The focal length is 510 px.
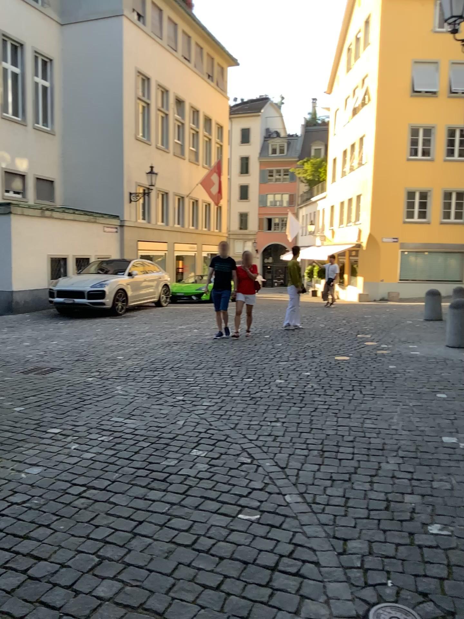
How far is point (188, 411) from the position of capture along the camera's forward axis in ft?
14.5

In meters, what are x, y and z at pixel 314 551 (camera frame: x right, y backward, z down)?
(0.37, -2.29, 1.11)

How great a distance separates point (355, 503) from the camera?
2.74 meters

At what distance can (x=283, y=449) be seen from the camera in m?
3.52

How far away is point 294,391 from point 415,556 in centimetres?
276

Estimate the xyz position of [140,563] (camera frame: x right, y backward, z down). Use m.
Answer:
(-0.38, -2.14, 1.09)

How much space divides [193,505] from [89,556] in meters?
0.64

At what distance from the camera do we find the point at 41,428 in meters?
3.88

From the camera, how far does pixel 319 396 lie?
15.7 ft

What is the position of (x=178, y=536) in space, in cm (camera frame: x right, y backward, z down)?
(-24, -236, 108)

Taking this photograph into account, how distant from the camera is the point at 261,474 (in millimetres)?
3119

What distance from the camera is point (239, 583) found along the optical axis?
2055mm

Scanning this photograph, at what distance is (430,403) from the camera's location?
4453mm

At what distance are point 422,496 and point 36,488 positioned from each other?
2.12 m

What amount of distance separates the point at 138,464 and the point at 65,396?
187 cm

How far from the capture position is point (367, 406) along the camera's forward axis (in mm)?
4449
